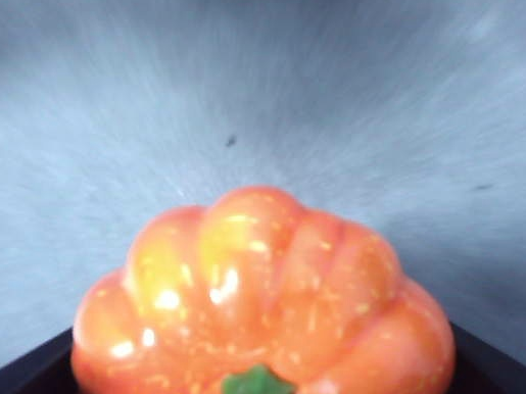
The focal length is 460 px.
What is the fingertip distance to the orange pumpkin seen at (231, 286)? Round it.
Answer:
5 centimetres
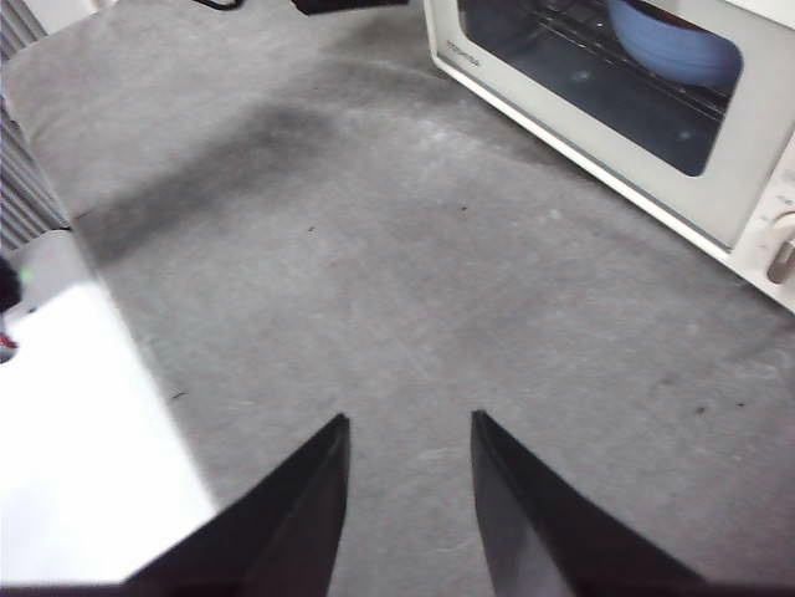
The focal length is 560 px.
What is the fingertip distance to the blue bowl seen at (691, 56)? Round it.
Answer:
27 centimetres
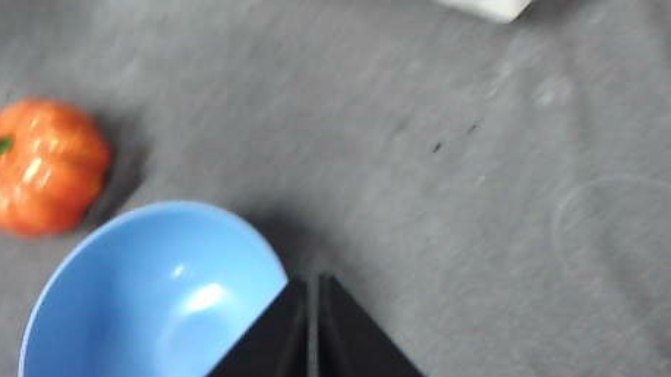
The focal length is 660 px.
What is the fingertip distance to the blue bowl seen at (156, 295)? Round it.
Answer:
26 centimetres
